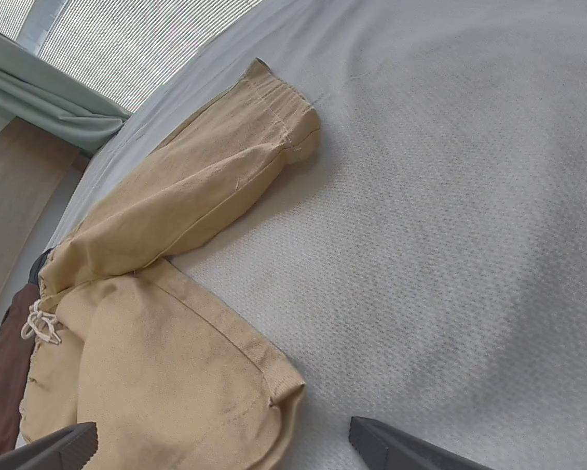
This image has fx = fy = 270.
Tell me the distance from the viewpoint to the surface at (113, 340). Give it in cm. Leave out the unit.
11.5

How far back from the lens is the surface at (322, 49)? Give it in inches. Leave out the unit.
9.4

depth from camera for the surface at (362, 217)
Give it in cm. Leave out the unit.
11.8

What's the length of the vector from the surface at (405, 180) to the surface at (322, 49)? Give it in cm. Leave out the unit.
19.4

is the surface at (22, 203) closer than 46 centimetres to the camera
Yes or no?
no

